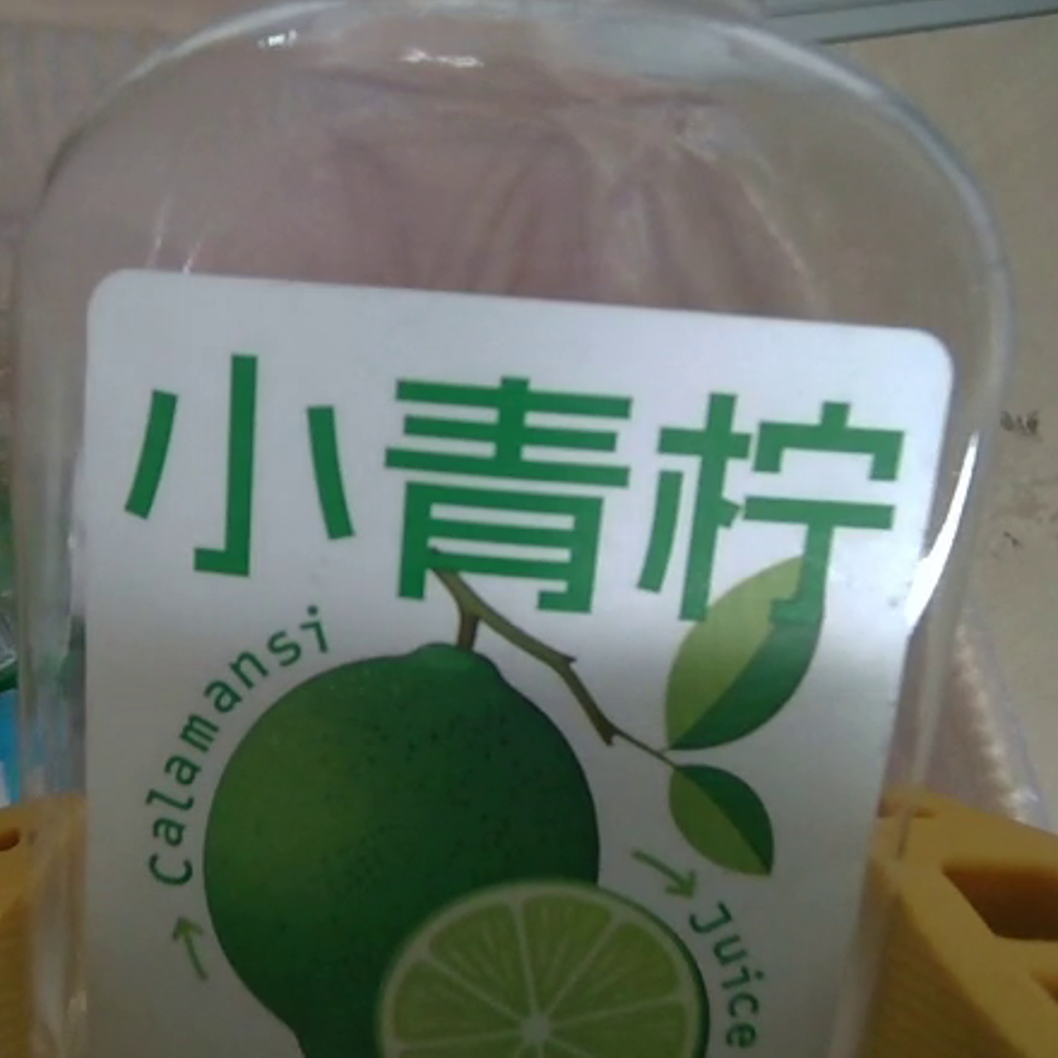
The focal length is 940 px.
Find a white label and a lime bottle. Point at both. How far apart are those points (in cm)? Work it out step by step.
White label: pixel (501, 611), depth ~ 5.9 cm
Lime bottle: pixel (515, 335), depth ~ 5.8 cm
Gap in the image plane ~ 1.7 cm
Depth gap = 5.9 - 5.8 = 0.1 cm
Distance = sqrt(gap in the image plane**2 + depth gap**2) = sqrt(1.7**2 + 0.1**2) = 1.7 cm
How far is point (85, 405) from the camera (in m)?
0.059
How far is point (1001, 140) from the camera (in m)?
0.607
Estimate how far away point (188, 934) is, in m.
0.061
